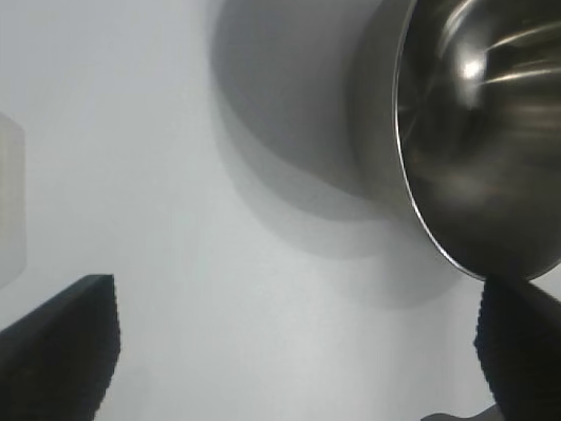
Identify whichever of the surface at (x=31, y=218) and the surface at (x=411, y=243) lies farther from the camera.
The surface at (x=411, y=243).
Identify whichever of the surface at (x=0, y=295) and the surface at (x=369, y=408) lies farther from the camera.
The surface at (x=369, y=408).
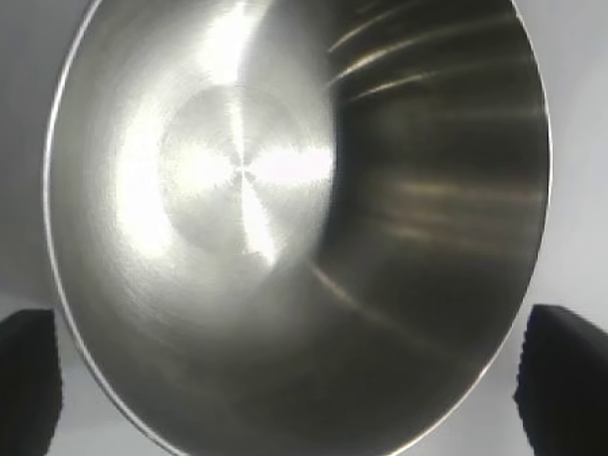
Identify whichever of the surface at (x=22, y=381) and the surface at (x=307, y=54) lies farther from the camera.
The surface at (x=307, y=54).
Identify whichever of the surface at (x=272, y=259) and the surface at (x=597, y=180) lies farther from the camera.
The surface at (x=597, y=180).
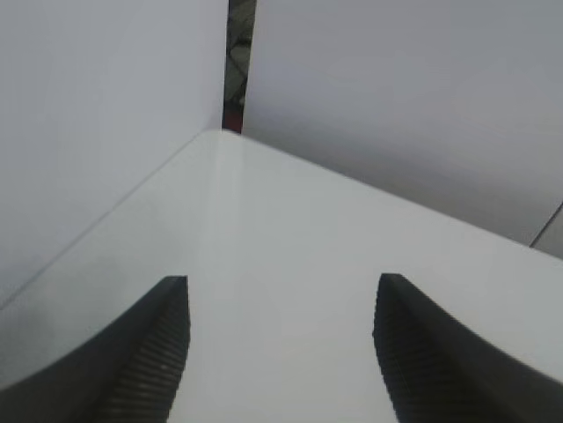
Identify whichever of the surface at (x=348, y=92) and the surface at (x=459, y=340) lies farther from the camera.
The surface at (x=348, y=92).
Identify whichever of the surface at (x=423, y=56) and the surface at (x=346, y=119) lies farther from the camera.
The surface at (x=346, y=119).
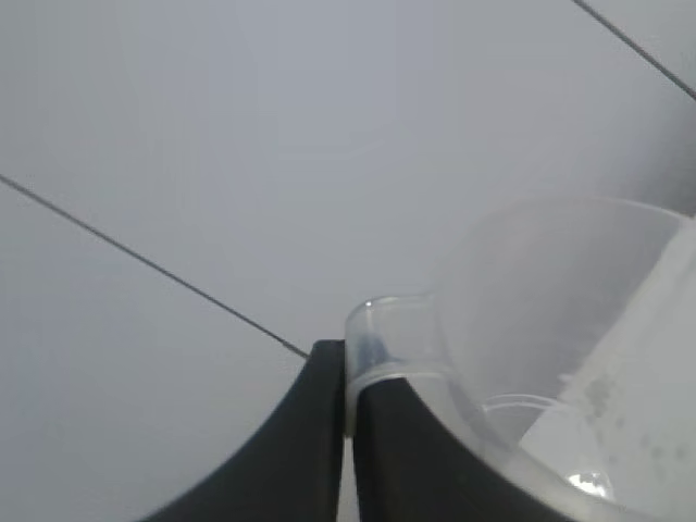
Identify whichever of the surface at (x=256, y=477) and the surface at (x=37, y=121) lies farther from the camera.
The surface at (x=37, y=121).
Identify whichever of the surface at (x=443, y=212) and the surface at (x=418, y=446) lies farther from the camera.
The surface at (x=443, y=212).
